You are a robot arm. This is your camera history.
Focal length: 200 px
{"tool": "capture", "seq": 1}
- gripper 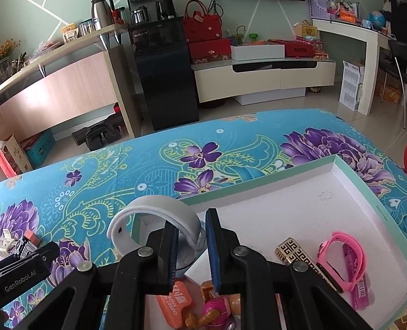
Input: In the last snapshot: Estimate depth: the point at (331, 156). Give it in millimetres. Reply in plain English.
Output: The point at (331, 156) lies at roughly 242 mm from the camera.
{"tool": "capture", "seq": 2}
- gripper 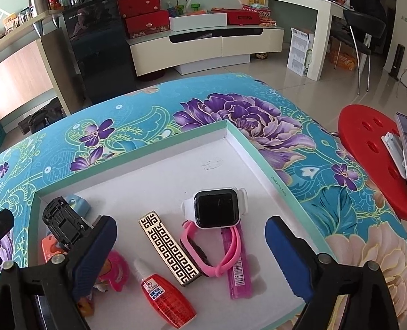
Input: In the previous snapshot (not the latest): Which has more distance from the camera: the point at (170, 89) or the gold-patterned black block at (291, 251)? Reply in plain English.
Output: Of the gold-patterned black block at (291, 251) and the point at (170, 89), the one with the larger depth is the point at (170, 89).
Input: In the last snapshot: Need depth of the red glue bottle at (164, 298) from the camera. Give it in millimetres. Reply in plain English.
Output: Seen from the camera, the red glue bottle at (164, 298) lies at a depth of 131 mm.
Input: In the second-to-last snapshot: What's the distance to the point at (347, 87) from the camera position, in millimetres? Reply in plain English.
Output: The point at (347, 87) lies at roughly 1242 mm from the camera.
